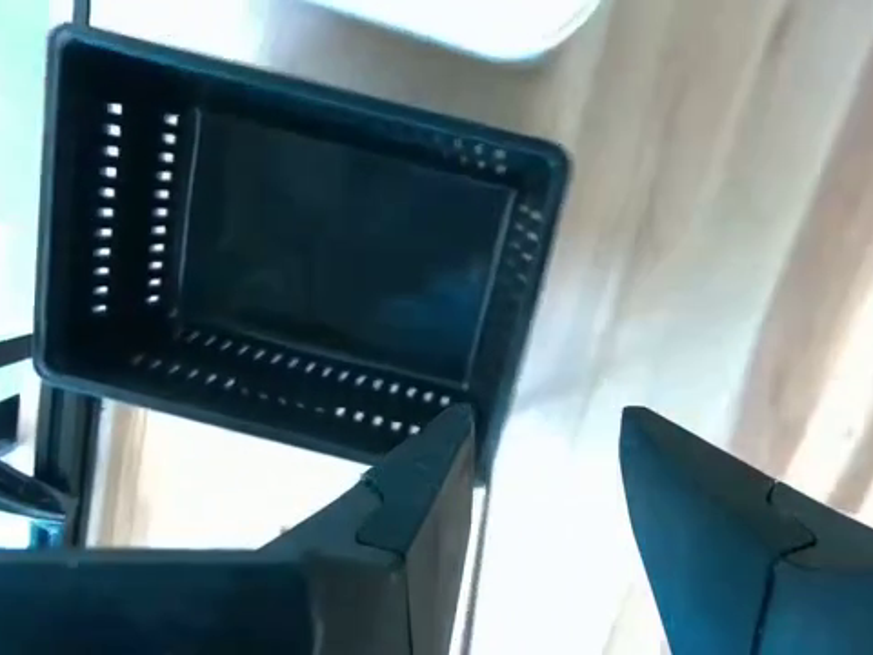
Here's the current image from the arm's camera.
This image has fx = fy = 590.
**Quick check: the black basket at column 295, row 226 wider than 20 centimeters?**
No

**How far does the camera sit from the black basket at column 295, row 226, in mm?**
Roughly 253 millimeters

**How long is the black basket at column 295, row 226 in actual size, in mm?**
Roughly 159 millimeters

